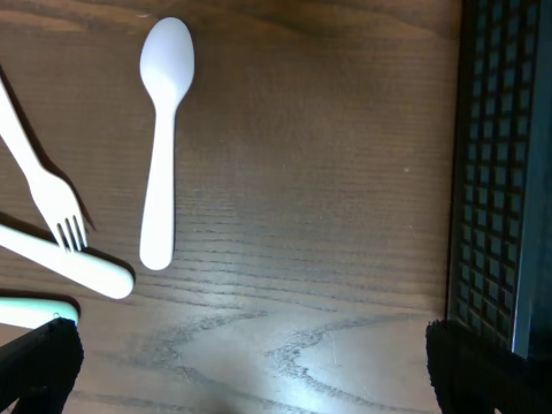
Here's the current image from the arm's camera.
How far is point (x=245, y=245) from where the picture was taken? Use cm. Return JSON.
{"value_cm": 25.1}
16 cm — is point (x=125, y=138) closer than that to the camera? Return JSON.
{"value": false}
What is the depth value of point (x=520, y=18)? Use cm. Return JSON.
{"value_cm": 17.9}
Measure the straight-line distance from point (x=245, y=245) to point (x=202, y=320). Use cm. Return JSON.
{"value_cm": 6.1}
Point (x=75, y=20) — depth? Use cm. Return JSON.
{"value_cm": 22.4}
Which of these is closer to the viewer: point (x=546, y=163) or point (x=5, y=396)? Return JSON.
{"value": "point (x=5, y=396)"}
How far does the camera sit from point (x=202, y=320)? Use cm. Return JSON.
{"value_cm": 25.6}
